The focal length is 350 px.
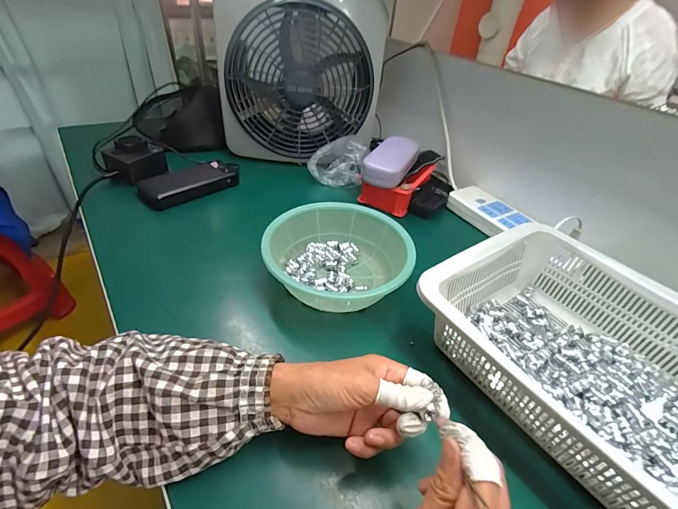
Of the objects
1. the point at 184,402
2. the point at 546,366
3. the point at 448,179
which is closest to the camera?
the point at 184,402

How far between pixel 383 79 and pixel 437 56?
11.0 centimetres

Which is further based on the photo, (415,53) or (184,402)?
(415,53)

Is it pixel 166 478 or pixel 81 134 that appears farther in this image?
pixel 81 134

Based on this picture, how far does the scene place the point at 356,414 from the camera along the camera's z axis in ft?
0.957

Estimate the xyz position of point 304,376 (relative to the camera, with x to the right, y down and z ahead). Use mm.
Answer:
(-27, 97, 275)

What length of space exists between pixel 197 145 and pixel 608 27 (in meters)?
1.154

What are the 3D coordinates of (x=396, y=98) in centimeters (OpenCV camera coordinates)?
(11.7, -31.8, 70.8)

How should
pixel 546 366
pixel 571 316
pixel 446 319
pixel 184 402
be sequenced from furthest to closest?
pixel 571 316
pixel 546 366
pixel 446 319
pixel 184 402

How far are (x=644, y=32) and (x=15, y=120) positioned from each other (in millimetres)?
2158

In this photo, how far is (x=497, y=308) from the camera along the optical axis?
432 mm

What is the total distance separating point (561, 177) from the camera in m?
0.588

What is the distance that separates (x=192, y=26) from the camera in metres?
1.651

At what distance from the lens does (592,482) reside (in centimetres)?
27.5

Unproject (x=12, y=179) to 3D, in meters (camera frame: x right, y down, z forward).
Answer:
(-1.317, -0.302, 1.401)

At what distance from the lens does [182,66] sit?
169.4 centimetres

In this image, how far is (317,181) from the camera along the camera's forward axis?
0.678 metres

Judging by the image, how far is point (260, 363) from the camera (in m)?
0.289

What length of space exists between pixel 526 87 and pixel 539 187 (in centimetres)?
17.3

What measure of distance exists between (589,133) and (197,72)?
1763 mm

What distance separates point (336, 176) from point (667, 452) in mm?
579

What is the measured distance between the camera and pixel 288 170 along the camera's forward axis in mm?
722
